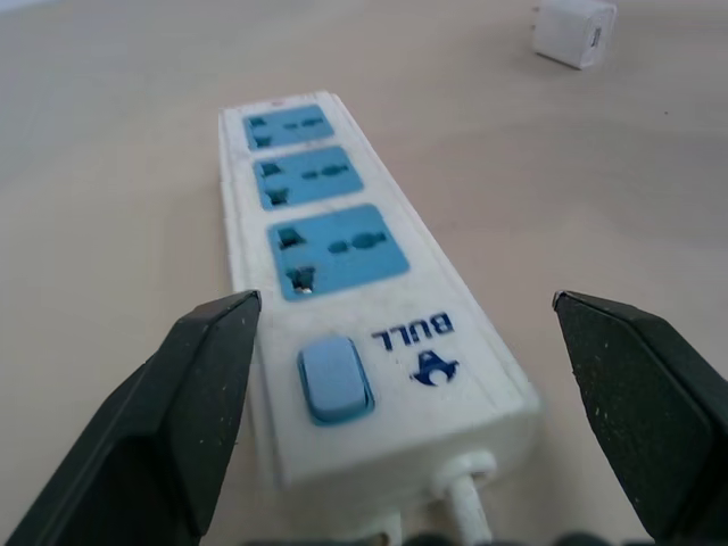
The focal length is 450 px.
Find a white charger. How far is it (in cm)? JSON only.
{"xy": [572, 33], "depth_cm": 25.8}
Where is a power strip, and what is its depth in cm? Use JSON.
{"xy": [390, 395], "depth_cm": 9.2}
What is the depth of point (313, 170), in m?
0.156
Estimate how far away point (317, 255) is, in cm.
12.4
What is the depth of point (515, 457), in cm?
10.7
